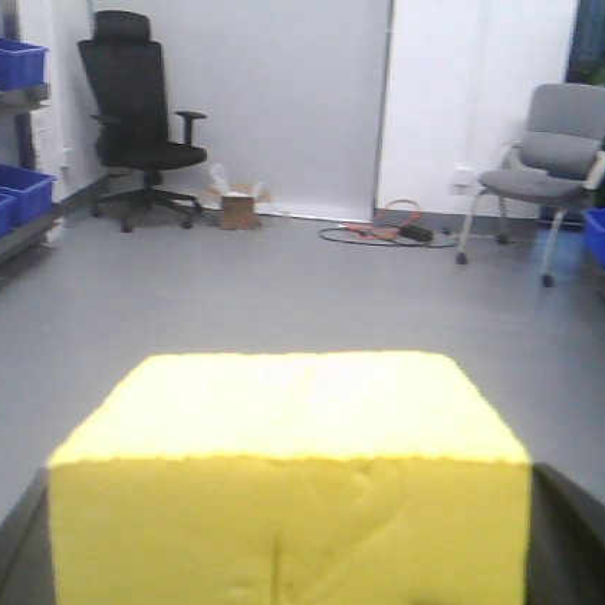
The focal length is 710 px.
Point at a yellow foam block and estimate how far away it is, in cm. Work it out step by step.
Pixel: (291, 530)
Edge pixels: (49, 520), (529, 520)
Apparent size = 529 - 49 = 480 px
Actual size ≈ 5.2 cm
Distance from the camera = focal length * actual size / apparent size = 710 * 5.2 / 480 = 7.7 cm
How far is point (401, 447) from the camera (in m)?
0.077
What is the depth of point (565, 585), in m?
0.089
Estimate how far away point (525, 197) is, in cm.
326.5
